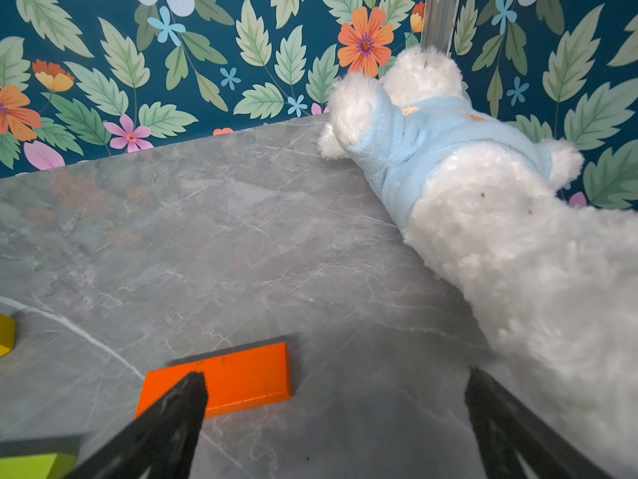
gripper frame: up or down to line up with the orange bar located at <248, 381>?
down

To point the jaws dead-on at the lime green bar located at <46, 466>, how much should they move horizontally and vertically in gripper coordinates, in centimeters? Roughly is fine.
left: 15 / down: 8

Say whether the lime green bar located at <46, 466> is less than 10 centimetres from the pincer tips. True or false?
False

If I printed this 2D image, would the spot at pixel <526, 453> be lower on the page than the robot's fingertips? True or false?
True

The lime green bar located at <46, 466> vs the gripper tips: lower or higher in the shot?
Lower

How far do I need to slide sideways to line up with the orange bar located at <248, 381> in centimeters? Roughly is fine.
left: 5

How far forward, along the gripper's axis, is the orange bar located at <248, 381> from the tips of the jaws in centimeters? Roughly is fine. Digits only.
5

